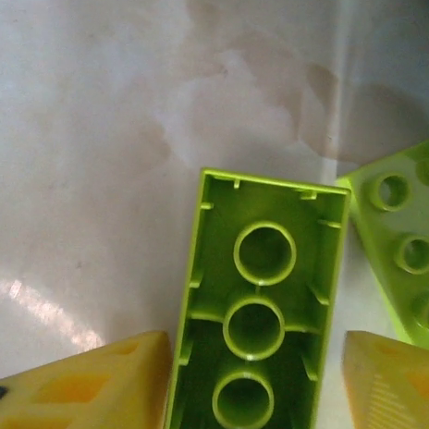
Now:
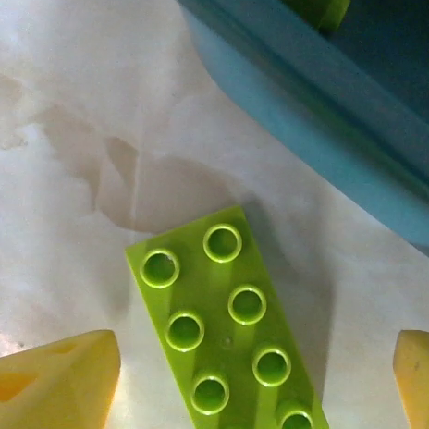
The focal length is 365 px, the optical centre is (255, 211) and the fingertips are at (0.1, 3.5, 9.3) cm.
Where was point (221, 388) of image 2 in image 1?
out of view
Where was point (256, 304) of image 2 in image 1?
out of view
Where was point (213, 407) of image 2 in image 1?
out of view
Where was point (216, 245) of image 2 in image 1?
out of view
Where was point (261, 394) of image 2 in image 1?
out of view
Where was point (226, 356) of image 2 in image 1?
out of view
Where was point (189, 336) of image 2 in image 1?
[417, 260]
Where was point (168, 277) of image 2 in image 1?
[399, 201]
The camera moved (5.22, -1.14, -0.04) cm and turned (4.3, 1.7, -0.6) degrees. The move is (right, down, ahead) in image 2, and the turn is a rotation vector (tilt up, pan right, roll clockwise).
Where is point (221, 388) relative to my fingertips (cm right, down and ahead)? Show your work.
Match in image 1: out of view, so can't triangulate
Depth by eye ≈ 8.8 cm
Right of the camera = (x − centre x) × depth ÷ focal length = (221 − 255) × 8.8 ÷ 365 = -0.8 cm
Down from the camera = (y − centre y) × depth ÷ focal length = (388 − 211) × 8.8 ÷ 365 = 4.3 cm
From the fingertips = (right, down, depth) − fingertips = (-0.8, 4.3, 8.8) − (0.1, 3.5, 9.3) = (-0.9, 0.8, -0.5) cm
Between the fingers? yes
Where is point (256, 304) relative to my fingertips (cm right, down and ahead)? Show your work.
Match in image 1: out of view, so can't triangulate
Depth by eye ≈ 8.9 cm
Right of the camera = (x − centre x) × depth ÷ focal length = (256 − 255) × 8.9 ÷ 365 = 0.0 cm
Down from the camera = (y − centre y) × depth ÷ focal length = (304 − 211) × 8.9 ÷ 365 = 2.3 cm
From the fingertips = (right, down, depth) − fingertips = (0.0, 2.3, 8.9) − (0.1, 3.5, 9.3) = (-0.1, -1.2, -0.4) cm
Between the fingers? maybe
